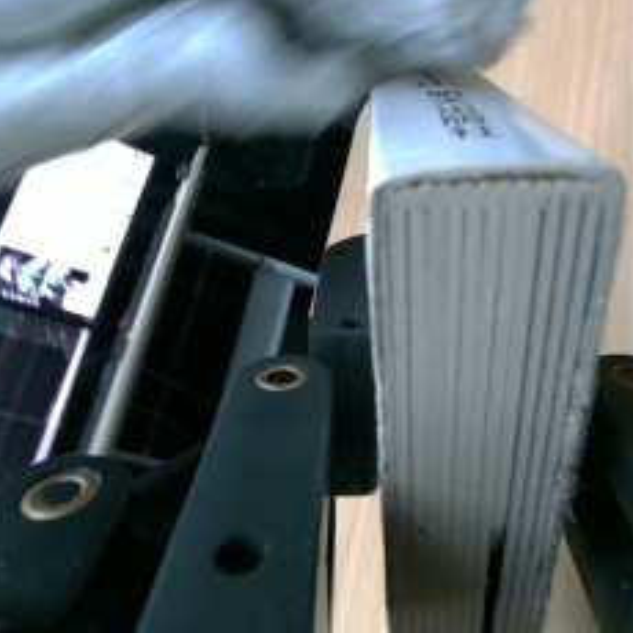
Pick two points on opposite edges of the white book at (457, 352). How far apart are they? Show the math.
True size ≈ 2.2 cm
Endpoints: (375, 352), (595, 352)
Apparent size = 595 - 375 = 220 px
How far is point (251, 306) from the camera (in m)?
2.142
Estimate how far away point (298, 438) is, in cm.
6.6
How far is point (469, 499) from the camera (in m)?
0.068
